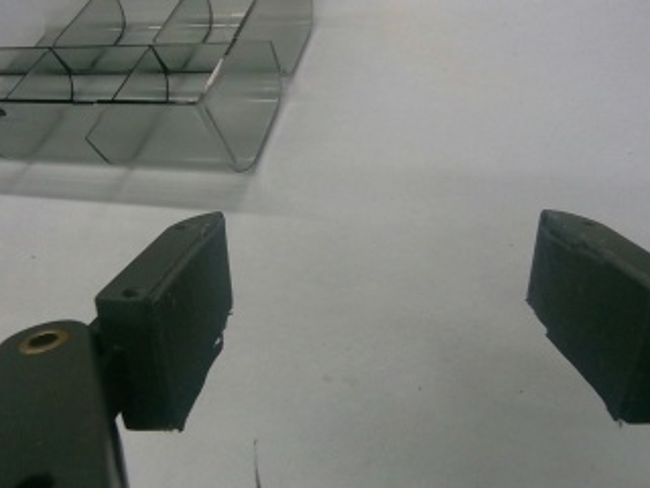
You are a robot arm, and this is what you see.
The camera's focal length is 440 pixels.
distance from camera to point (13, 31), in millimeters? 269 millimetres
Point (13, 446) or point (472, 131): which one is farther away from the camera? point (472, 131)
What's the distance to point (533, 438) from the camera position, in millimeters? 113 millimetres
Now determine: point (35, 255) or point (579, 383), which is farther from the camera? point (35, 255)
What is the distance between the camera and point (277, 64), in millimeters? 199 millimetres
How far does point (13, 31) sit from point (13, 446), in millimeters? 303 millimetres
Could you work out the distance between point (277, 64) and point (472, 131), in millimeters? 91 millimetres
